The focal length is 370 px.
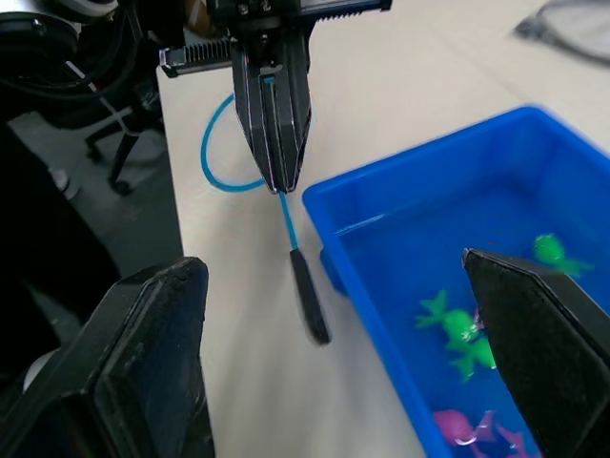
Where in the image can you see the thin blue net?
(250, 153)

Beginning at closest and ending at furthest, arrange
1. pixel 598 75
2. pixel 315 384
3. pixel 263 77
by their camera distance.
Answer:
pixel 263 77 → pixel 315 384 → pixel 598 75

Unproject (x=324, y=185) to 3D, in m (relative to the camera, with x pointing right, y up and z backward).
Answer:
(0.015, 0.029, -0.260)

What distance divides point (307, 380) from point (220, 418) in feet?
0.212

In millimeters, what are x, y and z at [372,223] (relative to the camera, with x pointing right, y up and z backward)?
(57, 3, -310)

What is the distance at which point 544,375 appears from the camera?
6.8 cm

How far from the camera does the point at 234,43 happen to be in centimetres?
18.8

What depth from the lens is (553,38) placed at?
1.572 feet

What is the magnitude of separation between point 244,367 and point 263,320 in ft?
0.126

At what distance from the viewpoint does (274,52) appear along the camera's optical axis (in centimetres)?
18.8

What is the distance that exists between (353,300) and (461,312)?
87 mm

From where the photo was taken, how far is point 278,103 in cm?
18.1

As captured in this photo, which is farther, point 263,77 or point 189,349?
point 263,77

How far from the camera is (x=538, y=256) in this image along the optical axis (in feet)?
0.874

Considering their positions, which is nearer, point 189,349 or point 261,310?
point 189,349

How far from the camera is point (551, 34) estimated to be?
1.591 ft

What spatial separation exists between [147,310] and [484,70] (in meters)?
0.518

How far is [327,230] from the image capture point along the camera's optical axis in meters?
0.232
